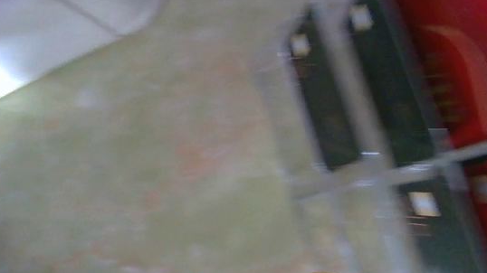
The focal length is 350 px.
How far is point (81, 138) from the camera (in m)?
0.302
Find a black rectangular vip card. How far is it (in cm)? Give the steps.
Position in the image: (318, 86)
Edge pixels: (298, 26), (344, 165)
Apparent span = √((344 − 298)² + (165 − 26)²) = 146 px
True span ≈ 8.4 cm
Depth = focal length × true span ÷ apparent span = 350 × 8.4 ÷ 146 = 20.1 cm
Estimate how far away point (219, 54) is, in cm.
27.1
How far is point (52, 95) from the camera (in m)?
0.315
